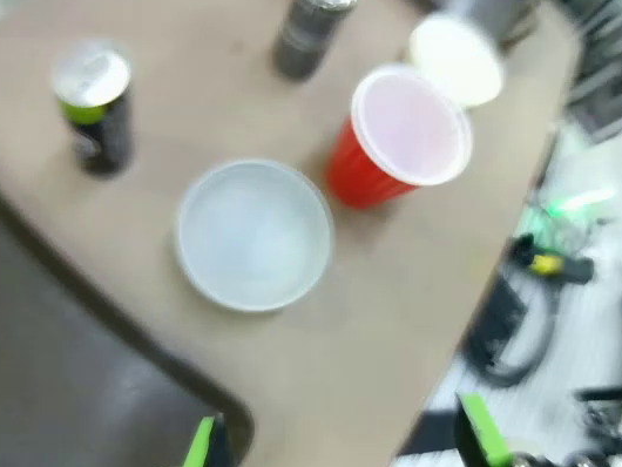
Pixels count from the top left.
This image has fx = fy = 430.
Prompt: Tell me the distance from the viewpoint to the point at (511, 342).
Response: 23.8 inches

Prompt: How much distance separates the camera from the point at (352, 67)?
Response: 18.4 inches

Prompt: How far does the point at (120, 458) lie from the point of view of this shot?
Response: 10.2 inches

